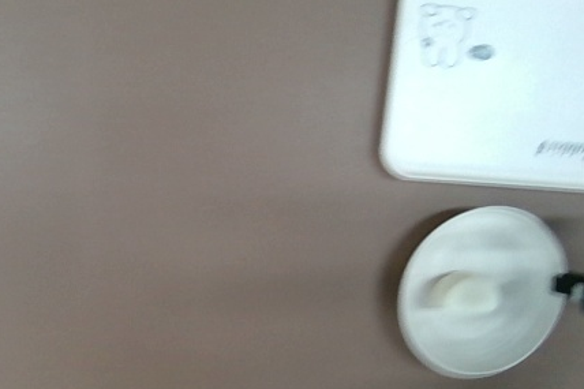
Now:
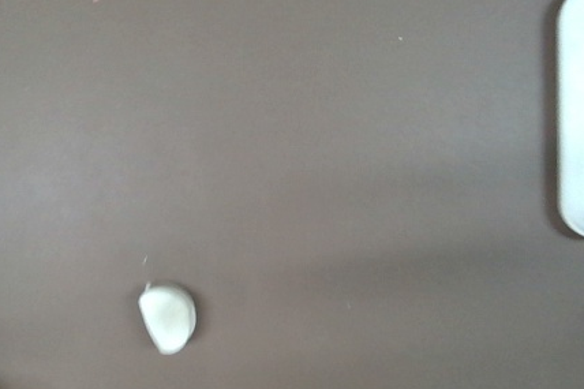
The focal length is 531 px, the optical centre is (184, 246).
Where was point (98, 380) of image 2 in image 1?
out of view
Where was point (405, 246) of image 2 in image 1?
[259, 163]
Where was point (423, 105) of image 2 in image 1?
[289, 44]
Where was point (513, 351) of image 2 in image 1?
[330, 263]
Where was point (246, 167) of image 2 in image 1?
[132, 70]
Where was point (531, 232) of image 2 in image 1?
[357, 167]
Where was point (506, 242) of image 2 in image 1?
[338, 172]
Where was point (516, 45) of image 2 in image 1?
[367, 9]
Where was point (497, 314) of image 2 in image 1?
[322, 231]
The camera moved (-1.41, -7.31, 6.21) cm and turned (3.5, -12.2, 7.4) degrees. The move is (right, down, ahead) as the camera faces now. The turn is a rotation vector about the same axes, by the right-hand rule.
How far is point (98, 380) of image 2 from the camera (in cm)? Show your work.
In image 1: out of view, so can't triangulate
Estimated depth ≈ 52.9 cm
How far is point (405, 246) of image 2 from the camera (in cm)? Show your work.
In image 1: (259, 163)
Lens distortion: small
Without the rotation = (259, 163) rotated by (-3.5, 12.2, -7.4) degrees = (368, 176)
Disparity in y = 176 - 246 = -70 px
Pixels from centre = 176 - 246 = -70 px
Depth = (focal length × move down - pixels from centre × move ahead) / disparity = (531 × (-7.31) - (-70) × 6.21) / (-70) = (-3881.61 - (-434.7)) / (-70) = -3446.91 / (-70) = 49.2 cm
